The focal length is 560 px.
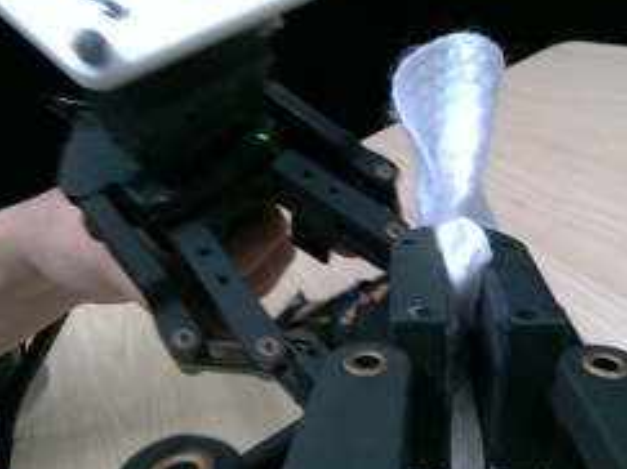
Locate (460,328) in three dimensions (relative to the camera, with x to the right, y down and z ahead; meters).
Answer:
(0.024, 0.015, 0.089)

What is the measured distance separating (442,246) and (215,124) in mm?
104

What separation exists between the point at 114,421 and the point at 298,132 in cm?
23.2

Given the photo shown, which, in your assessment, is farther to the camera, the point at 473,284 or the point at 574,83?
the point at 574,83

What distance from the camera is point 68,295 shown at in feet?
0.869

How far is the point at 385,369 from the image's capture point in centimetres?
6.7

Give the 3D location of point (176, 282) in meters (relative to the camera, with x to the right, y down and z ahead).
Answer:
(-0.039, 0.014, 0.172)

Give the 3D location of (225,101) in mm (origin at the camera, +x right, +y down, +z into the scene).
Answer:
(-25, -40, 172)

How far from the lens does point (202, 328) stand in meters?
0.165

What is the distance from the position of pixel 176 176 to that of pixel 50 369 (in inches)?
11.80

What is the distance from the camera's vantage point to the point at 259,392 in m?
0.313

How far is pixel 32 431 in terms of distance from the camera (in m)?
0.365

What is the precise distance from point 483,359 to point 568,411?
0.76 inches

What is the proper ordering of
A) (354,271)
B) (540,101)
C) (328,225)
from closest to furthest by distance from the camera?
1. (328,225)
2. (354,271)
3. (540,101)

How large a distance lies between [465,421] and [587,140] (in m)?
0.383

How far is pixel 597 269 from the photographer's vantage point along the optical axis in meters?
0.287

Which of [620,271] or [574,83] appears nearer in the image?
[620,271]

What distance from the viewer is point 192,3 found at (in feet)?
0.459

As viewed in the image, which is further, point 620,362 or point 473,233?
point 473,233

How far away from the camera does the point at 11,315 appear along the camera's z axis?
0.277m

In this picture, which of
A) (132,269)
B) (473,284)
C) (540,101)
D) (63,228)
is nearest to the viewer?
(473,284)

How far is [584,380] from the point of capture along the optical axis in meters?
0.062
